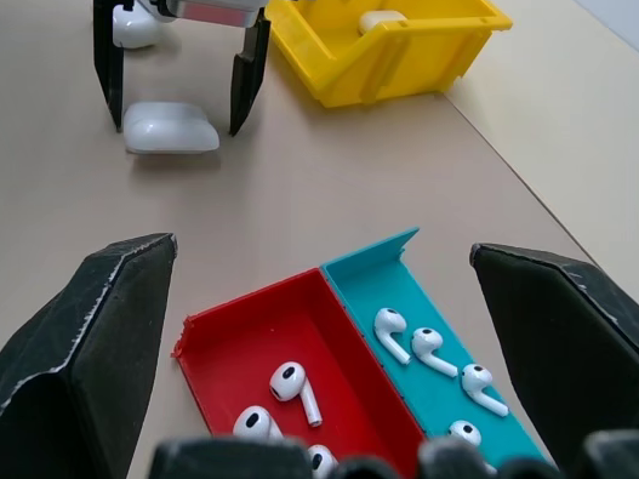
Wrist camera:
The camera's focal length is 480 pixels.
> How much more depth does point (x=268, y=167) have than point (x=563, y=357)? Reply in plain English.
About 23.1cm.
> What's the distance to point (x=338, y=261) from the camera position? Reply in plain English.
It's about 25.2cm away.
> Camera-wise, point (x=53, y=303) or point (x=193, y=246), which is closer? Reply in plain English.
Point (x=53, y=303) sits closer.
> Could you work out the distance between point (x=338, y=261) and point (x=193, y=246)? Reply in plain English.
The distance is about 7.9cm.
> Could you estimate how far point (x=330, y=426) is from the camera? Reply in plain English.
The camera is 22.3cm from point (x=330, y=426).
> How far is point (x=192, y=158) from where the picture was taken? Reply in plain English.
Maybe 29.1cm.
